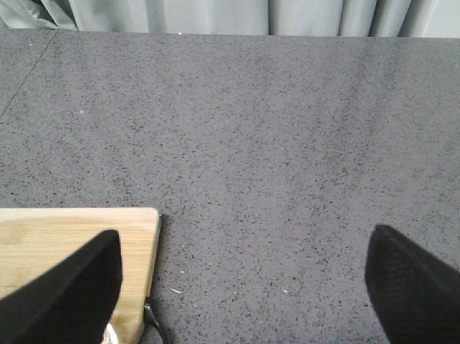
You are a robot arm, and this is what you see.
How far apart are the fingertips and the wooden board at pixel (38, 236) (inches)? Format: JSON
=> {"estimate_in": 10.8}
